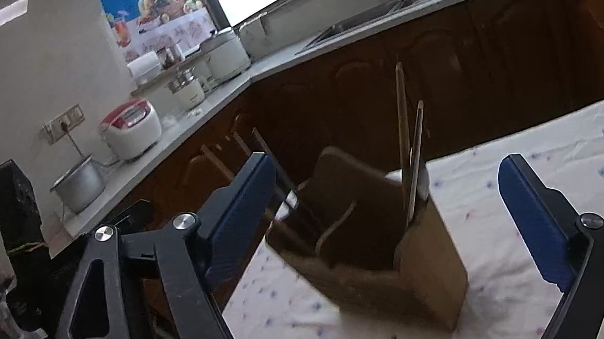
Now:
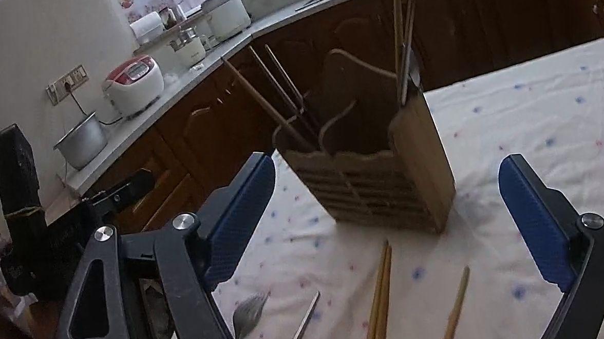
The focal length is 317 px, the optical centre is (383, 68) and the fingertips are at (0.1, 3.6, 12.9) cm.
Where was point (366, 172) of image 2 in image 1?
[371, 285]
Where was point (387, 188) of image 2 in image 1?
[393, 298]
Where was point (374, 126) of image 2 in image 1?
[377, 231]
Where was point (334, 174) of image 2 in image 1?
[335, 281]
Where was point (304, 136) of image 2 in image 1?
[300, 234]
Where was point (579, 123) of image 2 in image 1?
out of view
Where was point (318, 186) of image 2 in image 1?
[319, 285]
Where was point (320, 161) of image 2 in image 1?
[319, 269]
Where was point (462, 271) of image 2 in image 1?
out of view
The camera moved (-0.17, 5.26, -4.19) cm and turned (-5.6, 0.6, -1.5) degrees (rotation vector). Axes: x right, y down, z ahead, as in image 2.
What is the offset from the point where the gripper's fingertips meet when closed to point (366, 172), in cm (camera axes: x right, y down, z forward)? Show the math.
Same point in image 1: (371, 285)
Lens distortion: too large to triangulate
Depth ≈ 24.4 cm
Right of the camera ≈ -1.3 cm
Down from the camera ≈ 8.4 cm
From the fingertips = (right, down, depth) - fingertips = (-1.3, 8.4, 24.4) - (0.1, 3.6, 12.9) = (-1.4, 4.8, 11.5) cm
Between the fingers? no
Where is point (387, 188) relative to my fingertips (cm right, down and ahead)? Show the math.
Same point in image 1: (393, 298)
Lens distortion: too large to triangulate
Depth ≈ 24.7 cm
Right of the camera ≈ 0.3 cm
Down from the camera ≈ 9.9 cm
From the fingertips = (right, down, depth) - fingertips = (0.3, 9.9, 24.7) - (0.1, 3.6, 12.9) = (0.2, 6.3, 11.8) cm
Between the fingers? no
